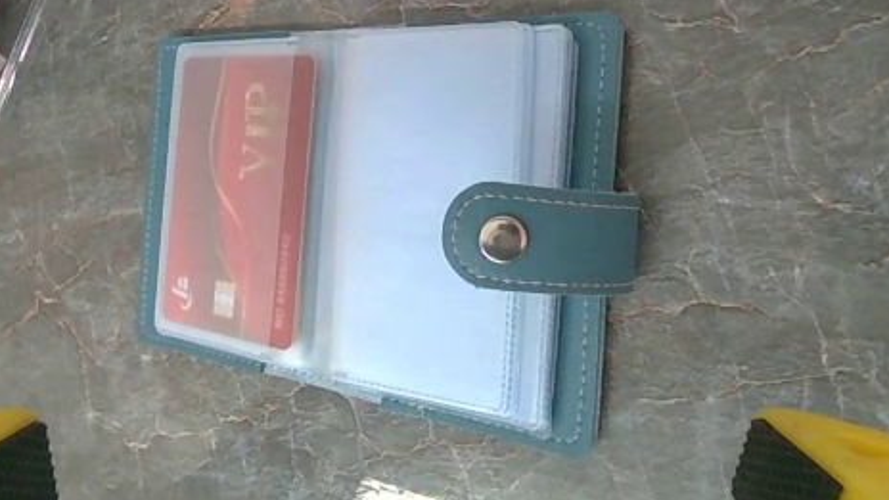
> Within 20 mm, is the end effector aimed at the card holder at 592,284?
no
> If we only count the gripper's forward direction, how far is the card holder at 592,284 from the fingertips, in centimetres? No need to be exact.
About 6 cm, forward only.
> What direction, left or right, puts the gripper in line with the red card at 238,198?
Going by the photo, left.
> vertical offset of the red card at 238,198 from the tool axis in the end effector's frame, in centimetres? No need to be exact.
Move 4 cm down.
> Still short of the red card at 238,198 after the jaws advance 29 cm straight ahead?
no
